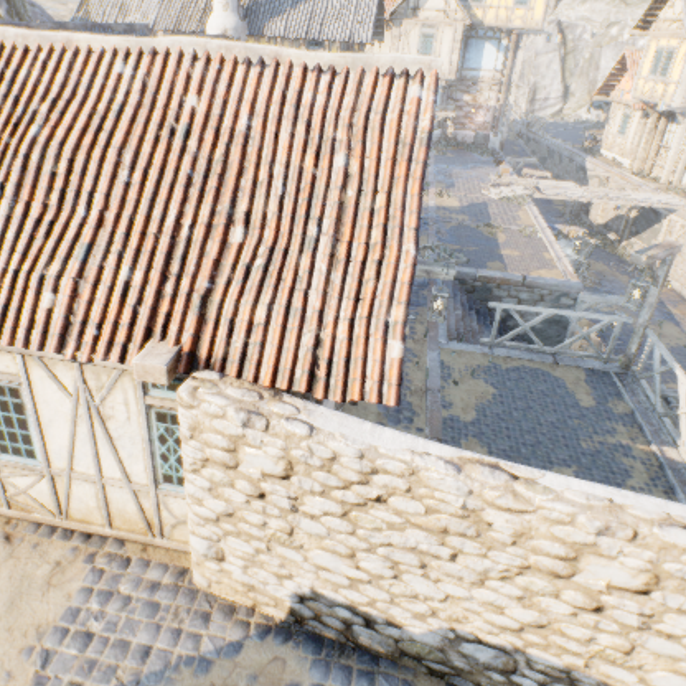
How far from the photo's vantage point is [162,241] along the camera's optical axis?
237 inches

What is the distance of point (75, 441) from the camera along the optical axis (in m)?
6.53

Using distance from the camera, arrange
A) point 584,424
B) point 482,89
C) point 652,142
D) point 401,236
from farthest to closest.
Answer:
point 482,89 → point 652,142 → point 584,424 → point 401,236

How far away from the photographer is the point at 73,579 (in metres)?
6.78

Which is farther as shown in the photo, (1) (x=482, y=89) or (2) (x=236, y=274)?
(1) (x=482, y=89)

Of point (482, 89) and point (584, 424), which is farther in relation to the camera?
point (482, 89)

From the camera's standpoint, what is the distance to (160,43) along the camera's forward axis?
664 cm

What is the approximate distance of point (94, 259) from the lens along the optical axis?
6.04 m

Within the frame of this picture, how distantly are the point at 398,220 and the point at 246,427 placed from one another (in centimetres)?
279

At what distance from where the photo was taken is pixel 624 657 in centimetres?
506

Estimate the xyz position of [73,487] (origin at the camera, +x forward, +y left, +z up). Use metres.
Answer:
(6.98, 3.53, -1.86)

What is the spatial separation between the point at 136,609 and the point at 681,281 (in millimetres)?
25558

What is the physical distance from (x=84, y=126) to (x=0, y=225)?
161 cm

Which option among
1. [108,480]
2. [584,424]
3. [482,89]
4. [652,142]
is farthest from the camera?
[482,89]

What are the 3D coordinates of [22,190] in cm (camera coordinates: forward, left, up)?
(630, 398, 191)

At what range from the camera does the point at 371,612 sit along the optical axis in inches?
236

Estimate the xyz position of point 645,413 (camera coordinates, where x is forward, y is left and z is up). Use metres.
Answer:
(10.60, -5.88, -1.31)

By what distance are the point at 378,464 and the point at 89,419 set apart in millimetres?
3585

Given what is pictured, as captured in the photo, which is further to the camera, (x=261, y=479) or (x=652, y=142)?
(x=652, y=142)

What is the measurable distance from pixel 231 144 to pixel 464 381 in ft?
22.8

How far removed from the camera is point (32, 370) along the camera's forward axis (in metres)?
6.04

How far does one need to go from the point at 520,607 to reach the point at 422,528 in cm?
118

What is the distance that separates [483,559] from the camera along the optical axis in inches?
201
